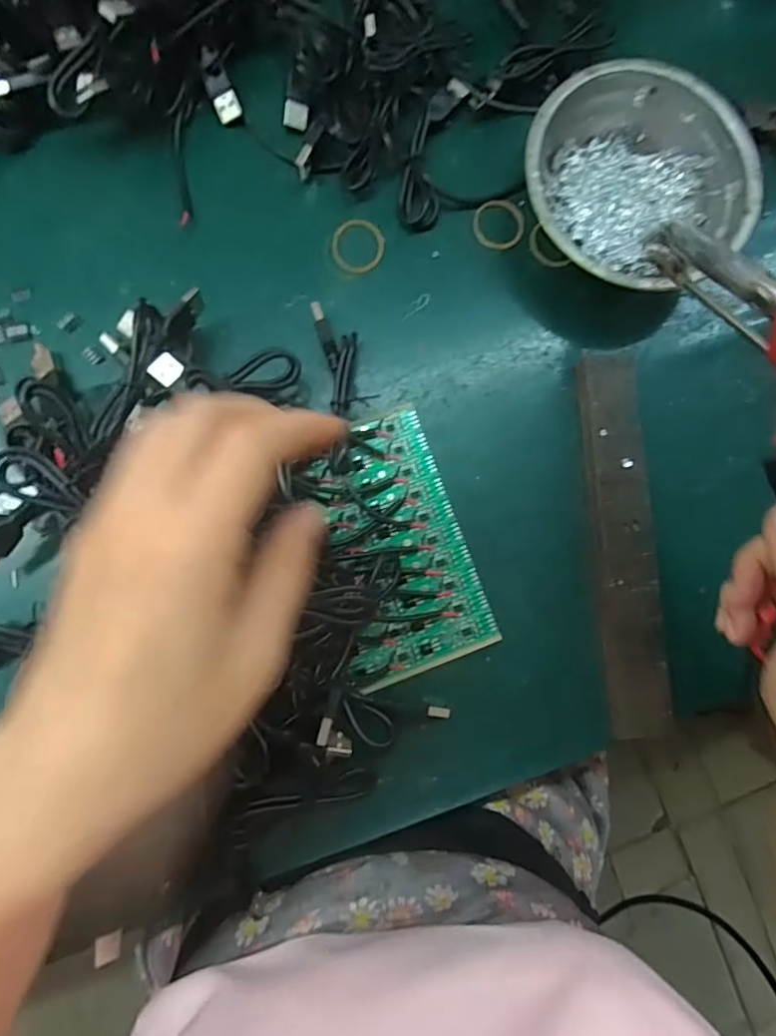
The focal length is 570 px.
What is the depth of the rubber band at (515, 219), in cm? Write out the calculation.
Edges: (471, 224), (525, 224)
Physical size ≈ 3.2 cm
Size in the image = 525 − 471 = 54 px
Depth = focal length × physical size ÷ size in the image = 570 × 3.2 ÷ 54 = 33.8 cm
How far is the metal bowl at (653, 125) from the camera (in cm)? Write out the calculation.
Edges: (524, 174), (763, 176)
Physical size ≈ 13.4 cm
Size in the image = √((763 − 524)² + (176 − 174)²) = 239 px
Depth = focal length × physical size ÷ size in the image = 570 × 13.4 ÷ 239 = 32.0 cm
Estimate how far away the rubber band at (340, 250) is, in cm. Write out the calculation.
Edges: (358, 218), (358, 275)
Physical size ≈ 3.3 cm
Size in the image = 275 − 218 = 57 px
Depth = focal length × physical size ÷ size in the image = 570 × 3.3 ÷ 57 = 33.0 cm
